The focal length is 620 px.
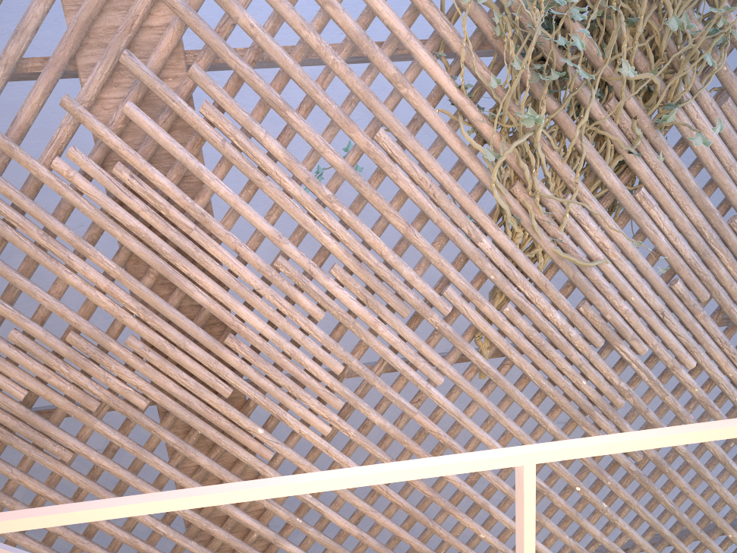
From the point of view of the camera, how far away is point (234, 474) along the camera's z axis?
1732mm

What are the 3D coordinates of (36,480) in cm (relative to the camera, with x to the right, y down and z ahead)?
(-90, 51, 161)

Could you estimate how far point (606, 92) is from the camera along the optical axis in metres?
1.95

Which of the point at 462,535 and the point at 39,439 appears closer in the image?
the point at 39,439

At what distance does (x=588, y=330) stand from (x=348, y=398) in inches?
29.5

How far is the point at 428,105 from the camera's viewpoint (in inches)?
72.1

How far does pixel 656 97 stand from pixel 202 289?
131 centimetres

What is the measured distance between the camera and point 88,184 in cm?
165

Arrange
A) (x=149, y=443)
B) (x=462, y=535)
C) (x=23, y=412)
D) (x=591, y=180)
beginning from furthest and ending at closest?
1. (x=462, y=535)
2. (x=591, y=180)
3. (x=149, y=443)
4. (x=23, y=412)

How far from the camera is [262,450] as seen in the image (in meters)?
1.73

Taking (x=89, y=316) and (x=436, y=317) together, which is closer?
(x=89, y=316)

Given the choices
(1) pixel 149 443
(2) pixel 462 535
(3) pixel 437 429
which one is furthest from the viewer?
(2) pixel 462 535

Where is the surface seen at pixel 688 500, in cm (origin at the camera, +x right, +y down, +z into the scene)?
(191, 124, 351)

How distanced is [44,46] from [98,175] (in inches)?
69.0

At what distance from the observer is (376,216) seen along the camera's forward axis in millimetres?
3281

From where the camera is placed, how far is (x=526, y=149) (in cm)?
187

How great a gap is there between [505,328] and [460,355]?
0.15 meters

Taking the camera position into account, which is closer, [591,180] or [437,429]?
[437,429]

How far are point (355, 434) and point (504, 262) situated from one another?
63 centimetres

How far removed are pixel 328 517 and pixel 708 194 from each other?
148cm

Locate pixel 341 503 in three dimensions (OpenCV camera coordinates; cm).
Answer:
(-8, 66, 184)

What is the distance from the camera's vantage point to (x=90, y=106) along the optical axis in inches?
68.2

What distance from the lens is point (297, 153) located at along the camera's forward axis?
127 inches
